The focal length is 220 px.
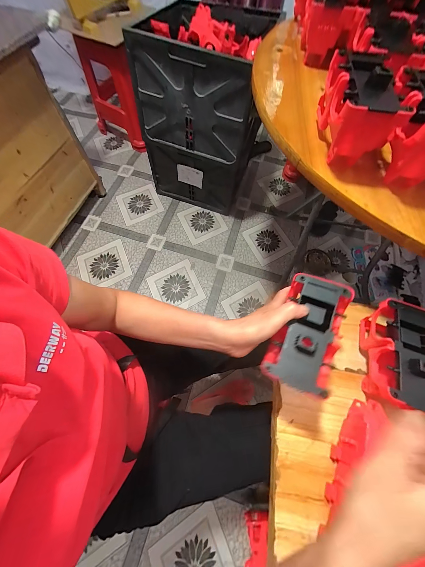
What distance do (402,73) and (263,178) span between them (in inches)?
42.20

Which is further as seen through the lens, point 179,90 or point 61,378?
point 179,90

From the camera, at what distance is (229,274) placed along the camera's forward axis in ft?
3.399

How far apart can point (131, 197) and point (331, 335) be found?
121.7 centimetres

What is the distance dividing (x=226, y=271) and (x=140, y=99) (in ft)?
2.477

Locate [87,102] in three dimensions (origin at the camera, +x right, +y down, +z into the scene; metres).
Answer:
(-0.851, -1.239, 1.414)

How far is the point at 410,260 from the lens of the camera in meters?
1.083

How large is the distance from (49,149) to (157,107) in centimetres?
44.5

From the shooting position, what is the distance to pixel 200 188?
106.5cm

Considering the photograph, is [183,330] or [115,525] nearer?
[183,330]

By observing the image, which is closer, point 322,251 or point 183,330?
point 183,330

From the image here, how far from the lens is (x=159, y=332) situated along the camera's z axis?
33.2 centimetres

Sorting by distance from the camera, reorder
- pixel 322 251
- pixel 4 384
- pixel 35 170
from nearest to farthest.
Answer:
pixel 4 384 → pixel 35 170 → pixel 322 251

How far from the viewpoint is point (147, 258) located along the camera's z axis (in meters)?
1.049

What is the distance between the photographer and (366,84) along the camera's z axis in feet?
0.900

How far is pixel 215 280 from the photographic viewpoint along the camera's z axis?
103.3 centimetres

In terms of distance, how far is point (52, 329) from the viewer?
0.191 meters

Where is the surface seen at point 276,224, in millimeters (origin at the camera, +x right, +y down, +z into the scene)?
(351, -329, 1187)

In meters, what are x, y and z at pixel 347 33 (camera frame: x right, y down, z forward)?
(0.275, -0.510, 0.422)

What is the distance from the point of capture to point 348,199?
1.051 feet

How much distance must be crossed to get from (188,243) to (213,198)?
269 millimetres

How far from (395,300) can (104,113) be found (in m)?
1.653

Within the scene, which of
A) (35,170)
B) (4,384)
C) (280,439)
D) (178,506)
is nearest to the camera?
(4,384)
